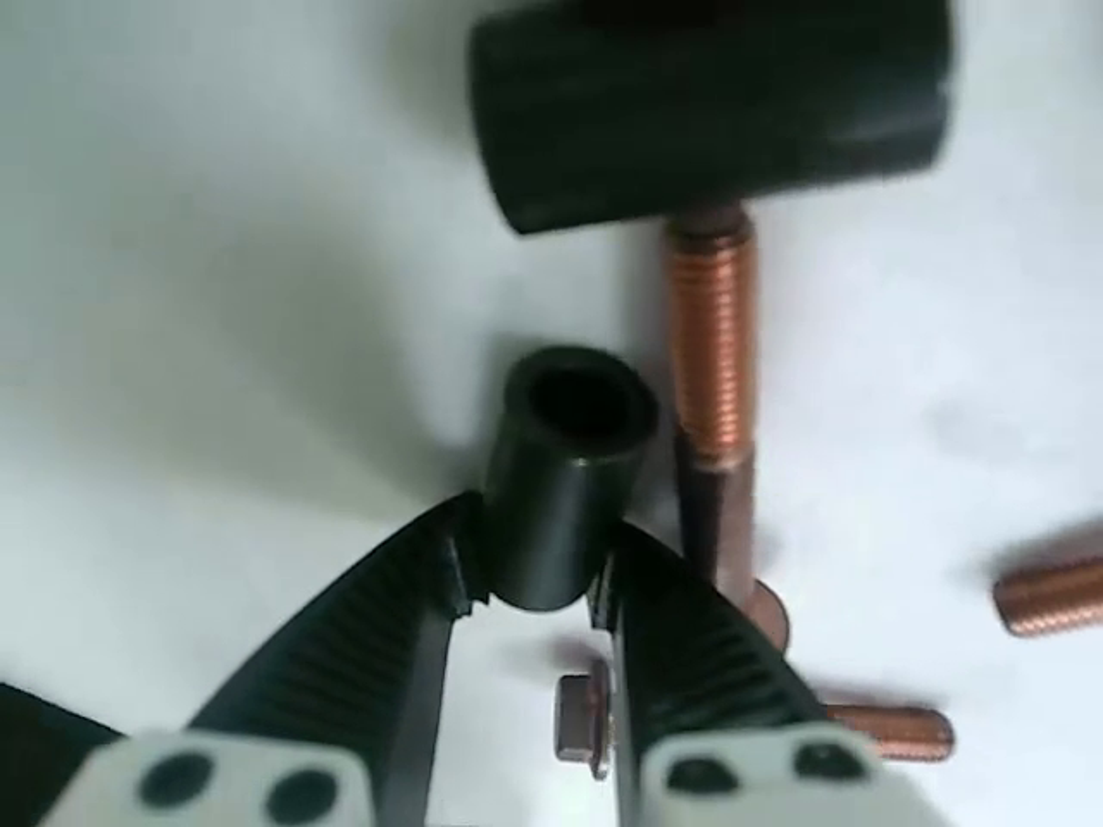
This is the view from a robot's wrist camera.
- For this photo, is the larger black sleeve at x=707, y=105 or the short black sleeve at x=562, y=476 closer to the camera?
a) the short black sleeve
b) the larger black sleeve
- b
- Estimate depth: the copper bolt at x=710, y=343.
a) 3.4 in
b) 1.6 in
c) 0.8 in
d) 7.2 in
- a
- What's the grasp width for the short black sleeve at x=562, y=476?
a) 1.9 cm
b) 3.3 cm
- a
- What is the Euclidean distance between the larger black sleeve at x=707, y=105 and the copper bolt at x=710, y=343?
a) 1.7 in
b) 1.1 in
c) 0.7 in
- b
